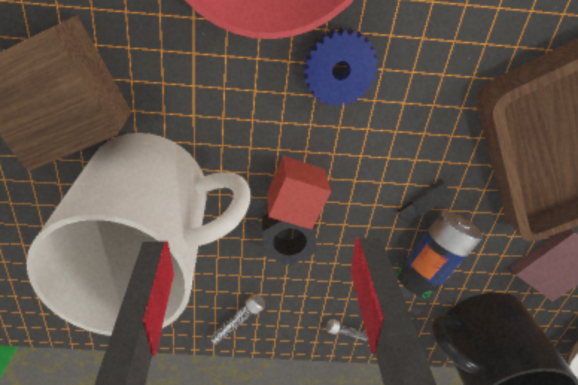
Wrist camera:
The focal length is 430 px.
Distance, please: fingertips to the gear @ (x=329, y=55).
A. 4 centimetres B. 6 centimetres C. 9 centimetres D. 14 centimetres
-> D.
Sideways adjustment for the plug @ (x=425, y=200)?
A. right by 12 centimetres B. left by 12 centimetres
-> A.
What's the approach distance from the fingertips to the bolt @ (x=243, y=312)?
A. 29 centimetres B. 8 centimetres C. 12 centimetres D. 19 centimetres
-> C.
